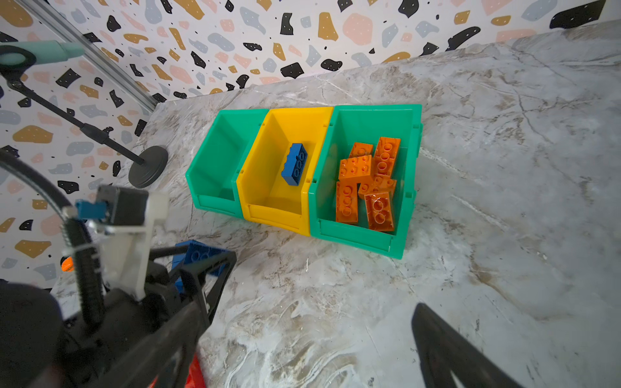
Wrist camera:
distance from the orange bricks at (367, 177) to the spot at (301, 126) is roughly 15 cm
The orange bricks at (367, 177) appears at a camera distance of 31 cm.
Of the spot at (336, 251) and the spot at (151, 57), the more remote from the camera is the spot at (151, 57).
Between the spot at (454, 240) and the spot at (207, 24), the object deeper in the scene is the spot at (207, 24).
